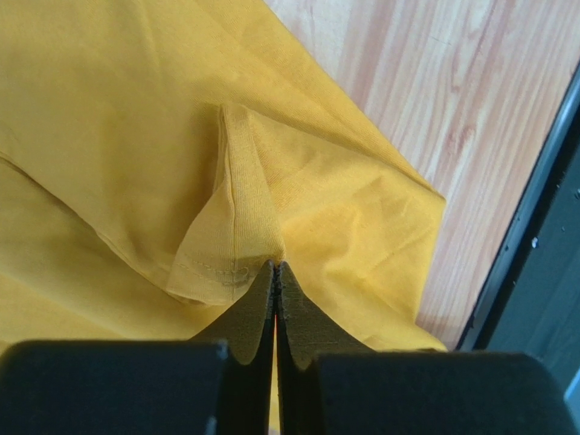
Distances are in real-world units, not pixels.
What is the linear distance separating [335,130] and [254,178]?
0.049 m

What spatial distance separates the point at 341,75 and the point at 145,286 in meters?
0.129

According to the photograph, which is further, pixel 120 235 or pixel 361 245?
pixel 361 245

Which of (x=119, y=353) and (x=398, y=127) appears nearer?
(x=119, y=353)

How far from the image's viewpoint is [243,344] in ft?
0.244

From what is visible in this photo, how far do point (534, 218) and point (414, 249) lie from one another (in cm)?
9.4

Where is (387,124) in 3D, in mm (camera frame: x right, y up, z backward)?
(47, 45, -192)

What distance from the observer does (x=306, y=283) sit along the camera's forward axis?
0.201 metres

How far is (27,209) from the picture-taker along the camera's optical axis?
0.153 meters

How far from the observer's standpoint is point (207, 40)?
0.492ft

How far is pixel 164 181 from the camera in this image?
0.165 metres

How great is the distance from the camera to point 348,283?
21.4 cm

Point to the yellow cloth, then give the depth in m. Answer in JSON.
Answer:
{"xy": [234, 226], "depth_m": 0.155}

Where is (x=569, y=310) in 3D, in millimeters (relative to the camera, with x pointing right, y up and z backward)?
(215, -71, -305)

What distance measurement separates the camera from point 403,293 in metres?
0.235

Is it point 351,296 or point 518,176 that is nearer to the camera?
point 351,296

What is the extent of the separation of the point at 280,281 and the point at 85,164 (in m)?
0.094

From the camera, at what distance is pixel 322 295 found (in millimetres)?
205
